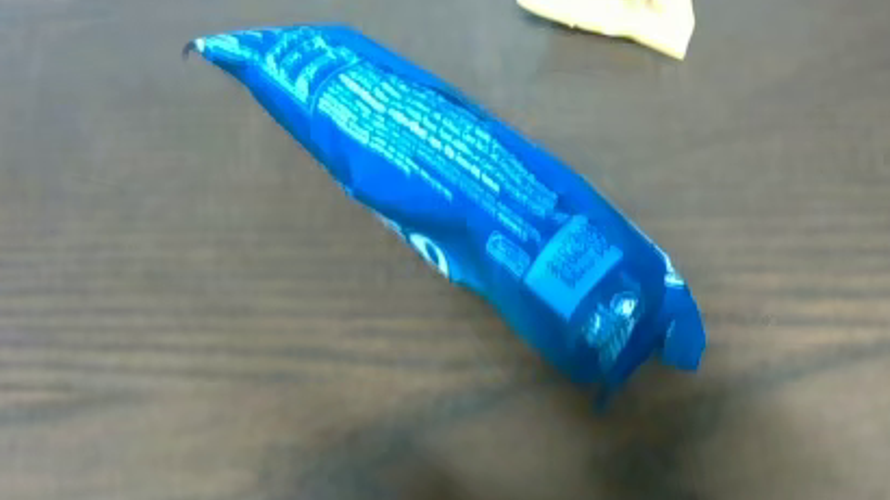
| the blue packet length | 17.1 cm |
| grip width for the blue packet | 4.6 cm |
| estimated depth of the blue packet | 19.0 cm |
